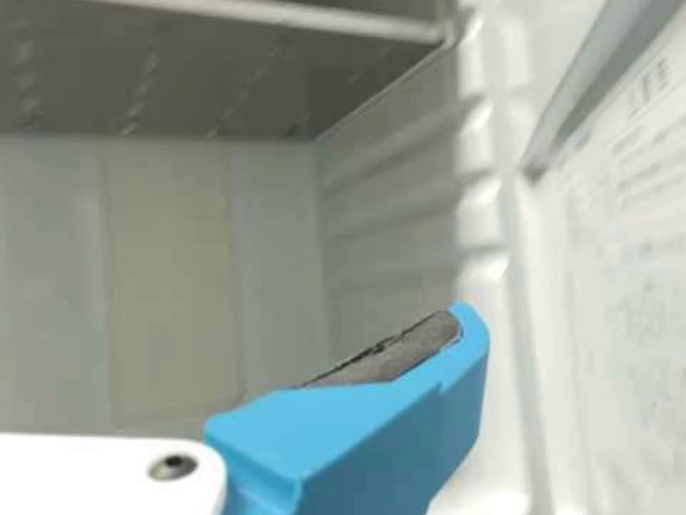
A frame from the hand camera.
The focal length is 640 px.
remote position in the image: No remote in this image.
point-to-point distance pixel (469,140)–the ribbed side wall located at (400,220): 10.0 centimetres.
